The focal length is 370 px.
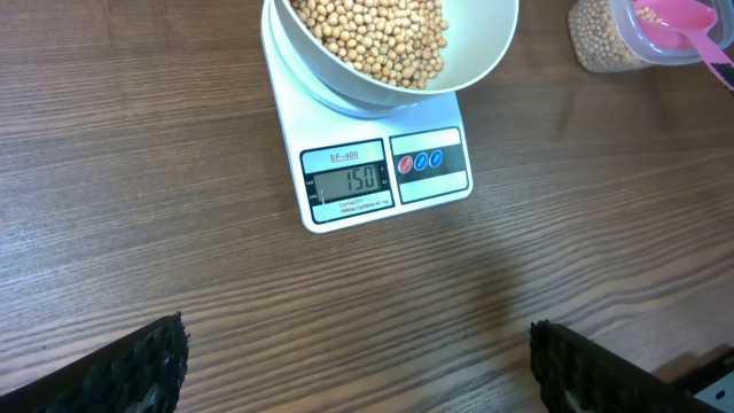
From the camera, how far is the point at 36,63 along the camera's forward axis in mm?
241

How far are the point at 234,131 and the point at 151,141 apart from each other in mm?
56

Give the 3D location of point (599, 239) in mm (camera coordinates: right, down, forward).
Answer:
(240, 33, 386)

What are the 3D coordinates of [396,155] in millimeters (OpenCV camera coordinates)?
(22, -41, 298)

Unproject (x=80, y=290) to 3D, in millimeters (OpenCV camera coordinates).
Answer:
(-184, 53, 234)

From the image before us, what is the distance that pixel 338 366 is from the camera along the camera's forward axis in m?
0.282

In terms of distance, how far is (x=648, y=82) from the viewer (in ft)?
1.452

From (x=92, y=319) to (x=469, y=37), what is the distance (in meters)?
0.326

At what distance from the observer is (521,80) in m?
0.376

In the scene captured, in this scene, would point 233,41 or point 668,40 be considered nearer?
point 233,41

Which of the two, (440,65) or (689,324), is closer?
(440,65)

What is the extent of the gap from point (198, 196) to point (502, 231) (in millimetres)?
261

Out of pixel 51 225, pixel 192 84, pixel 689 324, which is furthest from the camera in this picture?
pixel 689 324

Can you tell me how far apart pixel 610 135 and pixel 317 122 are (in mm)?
335

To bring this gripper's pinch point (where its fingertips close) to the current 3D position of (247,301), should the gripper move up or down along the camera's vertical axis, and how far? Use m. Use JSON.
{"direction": "down", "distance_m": 0.034}

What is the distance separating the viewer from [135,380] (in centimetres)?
7.6

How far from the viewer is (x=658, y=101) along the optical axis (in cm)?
44.5

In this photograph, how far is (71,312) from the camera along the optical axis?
23.1 cm

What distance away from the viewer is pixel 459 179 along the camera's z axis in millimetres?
319

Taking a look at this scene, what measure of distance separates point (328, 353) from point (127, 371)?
22.3cm

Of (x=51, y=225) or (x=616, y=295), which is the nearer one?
(x=51, y=225)

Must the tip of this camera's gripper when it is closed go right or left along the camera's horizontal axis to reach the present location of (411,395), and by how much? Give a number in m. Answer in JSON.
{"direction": "right", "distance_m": 0.035}

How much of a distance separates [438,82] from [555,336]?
0.744 ft

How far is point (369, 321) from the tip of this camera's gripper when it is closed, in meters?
0.207

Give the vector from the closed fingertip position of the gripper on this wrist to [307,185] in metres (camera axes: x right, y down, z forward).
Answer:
(-0.044, -0.050, 0.177)

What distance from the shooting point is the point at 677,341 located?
0.407 metres

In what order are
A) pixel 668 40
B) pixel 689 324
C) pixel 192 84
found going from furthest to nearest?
pixel 689 324
pixel 668 40
pixel 192 84
